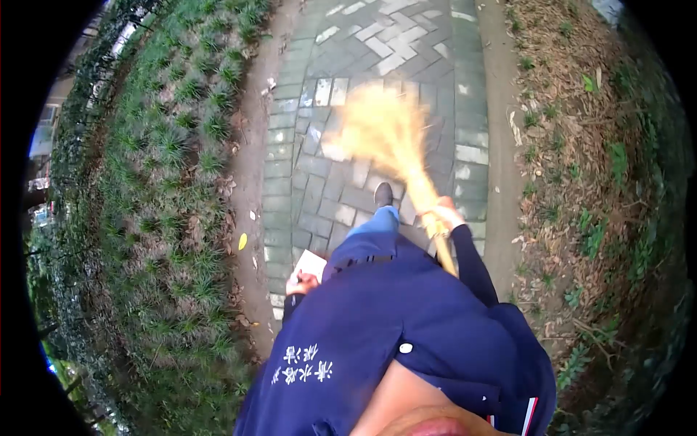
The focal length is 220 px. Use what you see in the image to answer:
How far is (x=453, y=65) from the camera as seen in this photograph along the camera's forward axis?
125.3 cm

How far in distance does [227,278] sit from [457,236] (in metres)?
1.734

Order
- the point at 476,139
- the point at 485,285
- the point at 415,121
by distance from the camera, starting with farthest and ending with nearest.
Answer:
the point at 476,139
the point at 415,121
the point at 485,285

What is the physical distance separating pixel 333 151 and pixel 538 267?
1.697 metres

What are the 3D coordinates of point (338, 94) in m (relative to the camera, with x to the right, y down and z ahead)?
(-0.182, -0.935, 1.367)

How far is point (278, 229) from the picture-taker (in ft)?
5.064

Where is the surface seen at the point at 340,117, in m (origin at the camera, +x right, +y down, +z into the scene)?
(-0.155, -0.734, 1.357)

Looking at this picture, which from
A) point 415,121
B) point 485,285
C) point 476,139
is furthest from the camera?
point 476,139

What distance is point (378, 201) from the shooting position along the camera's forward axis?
133.6 centimetres

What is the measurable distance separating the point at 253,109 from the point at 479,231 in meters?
2.034

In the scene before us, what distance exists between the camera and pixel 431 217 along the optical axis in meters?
0.588

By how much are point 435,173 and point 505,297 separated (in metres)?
1.112

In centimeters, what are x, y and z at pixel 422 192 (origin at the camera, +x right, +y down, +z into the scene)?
(17.5, -10.5, 65.1)

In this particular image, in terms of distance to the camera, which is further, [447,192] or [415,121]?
[447,192]

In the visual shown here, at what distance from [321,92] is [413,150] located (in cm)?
106.8

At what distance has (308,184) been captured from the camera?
4.724 ft

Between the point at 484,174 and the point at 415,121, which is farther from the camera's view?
the point at 484,174

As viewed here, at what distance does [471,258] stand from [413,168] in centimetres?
36.3

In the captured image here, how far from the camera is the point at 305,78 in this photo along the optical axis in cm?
143.0

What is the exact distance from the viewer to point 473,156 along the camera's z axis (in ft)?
4.075

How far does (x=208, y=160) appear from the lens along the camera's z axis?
1329 millimetres

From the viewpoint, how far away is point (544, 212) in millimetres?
1224
